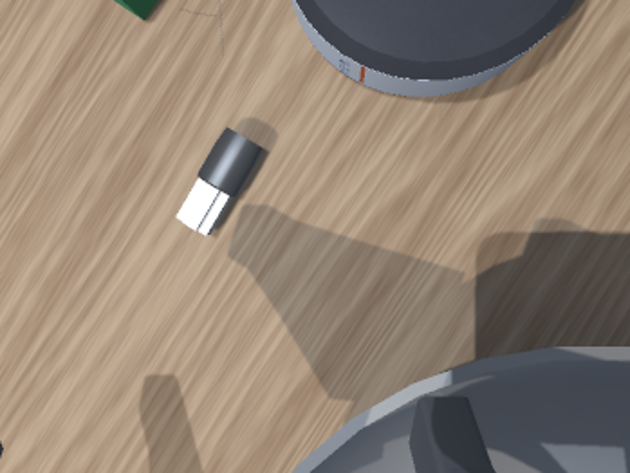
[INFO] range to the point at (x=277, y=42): 205 mm
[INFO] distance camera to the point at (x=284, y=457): 211 mm
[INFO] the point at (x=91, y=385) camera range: 213 mm
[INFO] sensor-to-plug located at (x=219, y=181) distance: 194 mm
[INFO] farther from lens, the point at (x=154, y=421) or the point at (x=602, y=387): the point at (x=154, y=421)
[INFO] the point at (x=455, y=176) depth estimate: 204 mm
